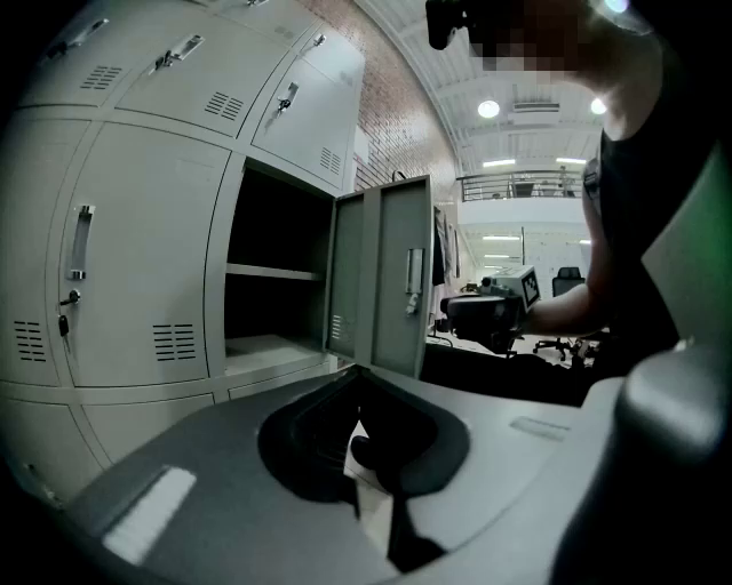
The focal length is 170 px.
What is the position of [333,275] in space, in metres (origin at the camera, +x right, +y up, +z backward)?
(-0.092, 0.041, -0.453)

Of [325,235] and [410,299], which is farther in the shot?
[325,235]

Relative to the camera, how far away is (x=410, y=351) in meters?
0.334

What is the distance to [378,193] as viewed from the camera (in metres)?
0.371

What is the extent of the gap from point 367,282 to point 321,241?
237 mm

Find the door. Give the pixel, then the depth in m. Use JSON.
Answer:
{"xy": [382, 279], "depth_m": 0.372}

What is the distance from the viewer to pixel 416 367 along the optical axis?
0.320m

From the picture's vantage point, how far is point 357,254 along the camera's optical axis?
408 millimetres

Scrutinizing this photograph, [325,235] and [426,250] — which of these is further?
[325,235]

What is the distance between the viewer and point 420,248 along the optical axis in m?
0.325

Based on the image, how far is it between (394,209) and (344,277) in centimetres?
19.9

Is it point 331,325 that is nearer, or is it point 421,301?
point 421,301

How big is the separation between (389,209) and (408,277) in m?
0.163

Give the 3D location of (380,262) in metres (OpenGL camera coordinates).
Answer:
(0.027, 0.064, -0.374)

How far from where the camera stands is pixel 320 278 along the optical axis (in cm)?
47.2

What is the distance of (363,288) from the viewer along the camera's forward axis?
39.3 cm

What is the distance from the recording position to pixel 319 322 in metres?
0.526

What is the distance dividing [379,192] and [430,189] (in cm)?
12.0
